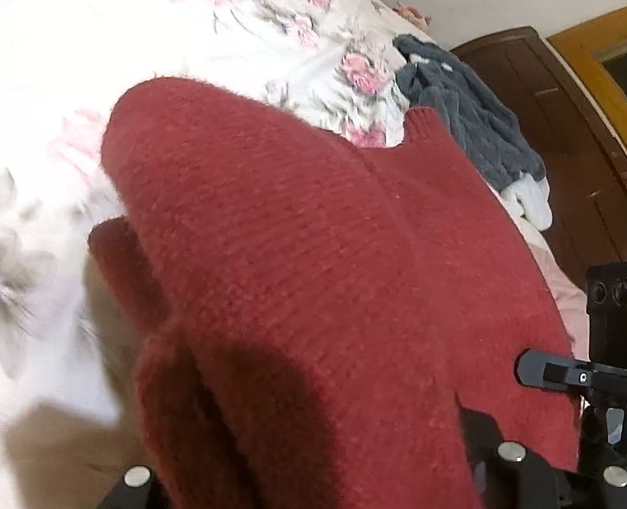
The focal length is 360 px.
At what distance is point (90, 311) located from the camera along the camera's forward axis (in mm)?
172

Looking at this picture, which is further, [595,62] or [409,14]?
[409,14]

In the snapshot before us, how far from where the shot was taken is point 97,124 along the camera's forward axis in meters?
0.229

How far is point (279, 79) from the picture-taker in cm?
45.3

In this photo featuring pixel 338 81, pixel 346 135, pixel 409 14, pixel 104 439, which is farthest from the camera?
pixel 409 14

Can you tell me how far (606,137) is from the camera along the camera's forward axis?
1008mm

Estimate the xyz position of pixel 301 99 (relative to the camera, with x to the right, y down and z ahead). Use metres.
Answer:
(-0.023, -0.217, 0.472)

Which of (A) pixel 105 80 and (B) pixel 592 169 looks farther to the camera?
(B) pixel 592 169

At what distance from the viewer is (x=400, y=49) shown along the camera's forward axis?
994 mm

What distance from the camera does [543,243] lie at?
0.925m

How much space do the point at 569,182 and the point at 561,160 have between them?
98 millimetres

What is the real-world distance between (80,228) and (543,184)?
1.288 m

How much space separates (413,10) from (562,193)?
130.7cm

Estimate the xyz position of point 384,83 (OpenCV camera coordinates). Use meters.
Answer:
(0.130, -0.353, 0.665)

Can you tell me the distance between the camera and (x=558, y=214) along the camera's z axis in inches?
41.25

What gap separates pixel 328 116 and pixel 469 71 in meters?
0.725

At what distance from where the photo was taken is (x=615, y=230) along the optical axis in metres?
0.925
